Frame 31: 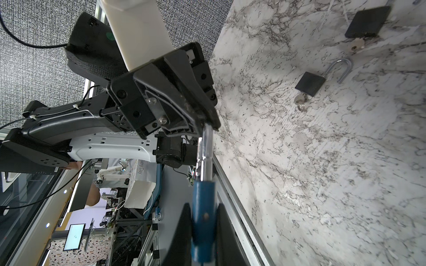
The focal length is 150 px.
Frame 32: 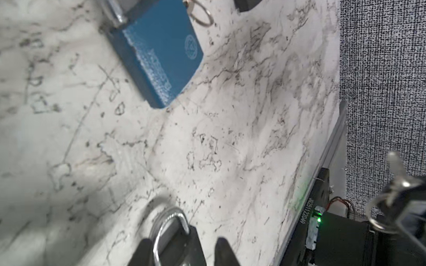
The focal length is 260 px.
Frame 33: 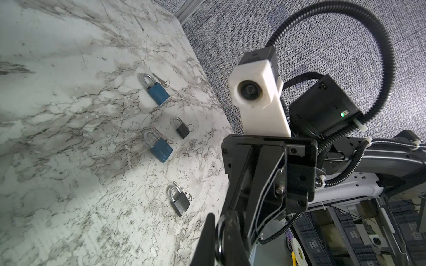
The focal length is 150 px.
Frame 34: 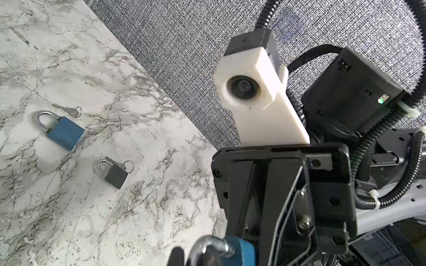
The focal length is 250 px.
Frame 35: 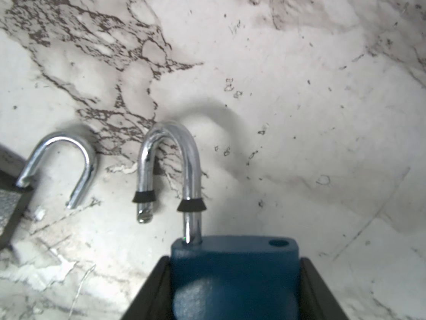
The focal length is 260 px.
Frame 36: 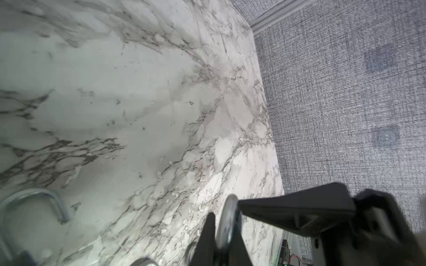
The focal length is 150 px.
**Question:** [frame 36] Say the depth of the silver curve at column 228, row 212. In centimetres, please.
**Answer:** 8.5 cm

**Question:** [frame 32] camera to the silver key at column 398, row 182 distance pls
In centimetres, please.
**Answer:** 12.7 cm

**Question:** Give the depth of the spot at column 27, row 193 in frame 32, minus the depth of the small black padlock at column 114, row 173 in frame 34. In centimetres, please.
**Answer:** -32.0 cm

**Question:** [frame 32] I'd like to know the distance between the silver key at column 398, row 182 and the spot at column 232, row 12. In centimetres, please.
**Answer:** 11.9 cm

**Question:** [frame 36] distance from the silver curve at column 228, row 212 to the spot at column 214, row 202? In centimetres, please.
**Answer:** 15.8 cm

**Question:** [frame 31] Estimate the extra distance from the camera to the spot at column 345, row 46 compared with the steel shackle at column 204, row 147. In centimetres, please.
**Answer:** 12.3 cm

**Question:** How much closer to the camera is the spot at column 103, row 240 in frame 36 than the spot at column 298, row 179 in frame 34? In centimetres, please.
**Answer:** 5.9 cm

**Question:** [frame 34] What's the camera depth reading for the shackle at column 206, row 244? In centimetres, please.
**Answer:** 9.9 cm

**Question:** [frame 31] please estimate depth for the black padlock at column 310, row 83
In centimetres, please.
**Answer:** 22.9 cm

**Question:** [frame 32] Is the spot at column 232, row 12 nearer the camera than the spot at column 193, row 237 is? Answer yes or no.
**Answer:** no

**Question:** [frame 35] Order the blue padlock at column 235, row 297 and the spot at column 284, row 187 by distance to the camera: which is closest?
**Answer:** the blue padlock at column 235, row 297

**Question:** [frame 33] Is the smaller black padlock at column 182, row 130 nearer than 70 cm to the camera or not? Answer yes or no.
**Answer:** yes

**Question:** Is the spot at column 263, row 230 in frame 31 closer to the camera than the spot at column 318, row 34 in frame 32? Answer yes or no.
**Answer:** yes

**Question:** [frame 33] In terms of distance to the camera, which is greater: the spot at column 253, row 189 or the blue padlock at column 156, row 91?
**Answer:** the blue padlock at column 156, row 91

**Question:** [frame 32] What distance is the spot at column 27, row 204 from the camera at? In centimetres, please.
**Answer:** 7.7 cm

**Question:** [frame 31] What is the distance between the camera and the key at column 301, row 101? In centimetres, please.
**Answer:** 23.6 cm

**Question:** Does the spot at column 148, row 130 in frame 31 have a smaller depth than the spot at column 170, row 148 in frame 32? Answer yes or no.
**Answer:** no

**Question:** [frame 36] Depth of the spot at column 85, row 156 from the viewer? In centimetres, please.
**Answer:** 11.2 cm

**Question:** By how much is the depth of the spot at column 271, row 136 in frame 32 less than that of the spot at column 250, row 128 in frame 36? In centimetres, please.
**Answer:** 15.9 cm

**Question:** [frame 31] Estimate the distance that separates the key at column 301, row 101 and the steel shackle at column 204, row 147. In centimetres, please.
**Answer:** 21.8 cm

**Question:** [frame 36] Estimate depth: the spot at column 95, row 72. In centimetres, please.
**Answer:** 12.6 cm

